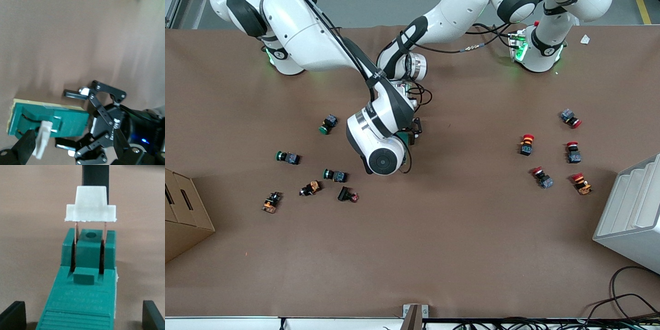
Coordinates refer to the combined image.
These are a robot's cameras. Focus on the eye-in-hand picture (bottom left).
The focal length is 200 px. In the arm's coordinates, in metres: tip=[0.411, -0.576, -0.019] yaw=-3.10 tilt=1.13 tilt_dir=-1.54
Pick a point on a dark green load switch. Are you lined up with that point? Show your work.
Dark green load switch: pixel (84, 311)
Going straight down, the gripper lands at: (83, 311)
Error right in the image ≈ 0.004 m
Error up in the image ≈ -0.030 m
Image right, in the arm's axes = (cos(yaw), sin(yaw)) = (cos(-3.10), sin(-3.10)) = (-0.999, -0.042)
Image up, in the arm's axes = (-sin(yaw), cos(yaw)) = (0.042, -0.999)
Move = error right × image right + error up × image up = 0.004 × (-0.999, -0.042) + (-0.030) × (0.042, -0.999) = (-0.005, 0.030) m
Goal = tip + move = (0.411, -0.576) + (-0.005, 0.030) = (0.406, -0.546) m
Distance to move = √((-0.005)² + 0.030²) = 0.030 m
Lined up (within 0.02 m)? 0.030 ≥ 0.02, so no
